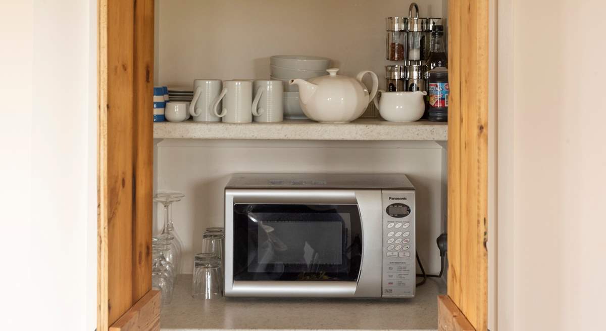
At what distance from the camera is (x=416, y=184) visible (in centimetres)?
203

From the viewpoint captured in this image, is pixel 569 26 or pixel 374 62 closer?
pixel 569 26

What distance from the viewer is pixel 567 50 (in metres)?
0.95

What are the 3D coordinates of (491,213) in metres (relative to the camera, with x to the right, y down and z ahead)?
(0.38, 0.09, 1.28)

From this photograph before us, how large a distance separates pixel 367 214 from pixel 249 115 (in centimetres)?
42

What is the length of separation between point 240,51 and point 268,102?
12.8 inches

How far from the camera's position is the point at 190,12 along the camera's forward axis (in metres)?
1.99

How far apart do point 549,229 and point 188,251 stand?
50.5 inches

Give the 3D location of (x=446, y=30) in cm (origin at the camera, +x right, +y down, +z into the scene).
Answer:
(44, -41, 194)

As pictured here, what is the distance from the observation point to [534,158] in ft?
3.55

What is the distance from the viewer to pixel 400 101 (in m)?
1.74

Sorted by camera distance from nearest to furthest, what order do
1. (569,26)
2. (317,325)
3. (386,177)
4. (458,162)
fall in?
(569,26), (458,162), (317,325), (386,177)

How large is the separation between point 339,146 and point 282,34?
15.4 inches

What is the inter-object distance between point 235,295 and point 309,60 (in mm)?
693

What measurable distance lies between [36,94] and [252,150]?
985 millimetres

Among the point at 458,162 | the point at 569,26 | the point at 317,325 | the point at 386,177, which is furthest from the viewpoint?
the point at 386,177

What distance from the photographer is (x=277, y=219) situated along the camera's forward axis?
68.3 inches

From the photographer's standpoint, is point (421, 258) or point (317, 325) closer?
point (317, 325)

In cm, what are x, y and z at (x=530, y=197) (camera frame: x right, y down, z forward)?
(39, 6, 110)

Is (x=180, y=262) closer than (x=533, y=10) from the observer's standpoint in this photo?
No

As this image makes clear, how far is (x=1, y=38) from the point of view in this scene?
1088 millimetres

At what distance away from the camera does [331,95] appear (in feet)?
5.49

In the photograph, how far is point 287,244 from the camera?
1.74 m
